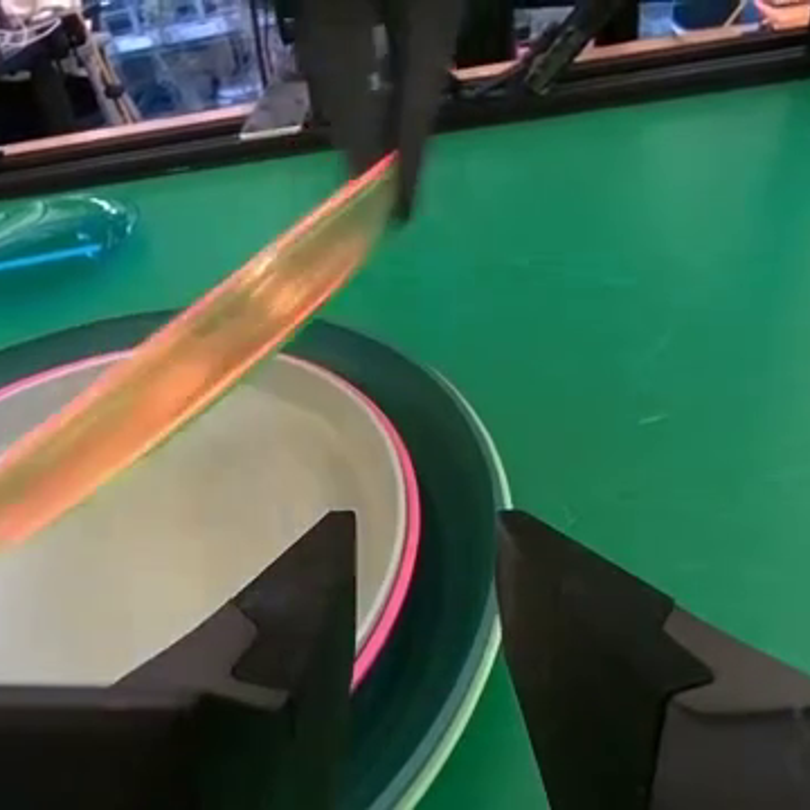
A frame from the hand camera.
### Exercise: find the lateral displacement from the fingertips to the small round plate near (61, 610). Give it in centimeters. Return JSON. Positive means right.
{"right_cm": -10.7}

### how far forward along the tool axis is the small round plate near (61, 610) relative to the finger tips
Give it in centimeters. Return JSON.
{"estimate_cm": 10.4}

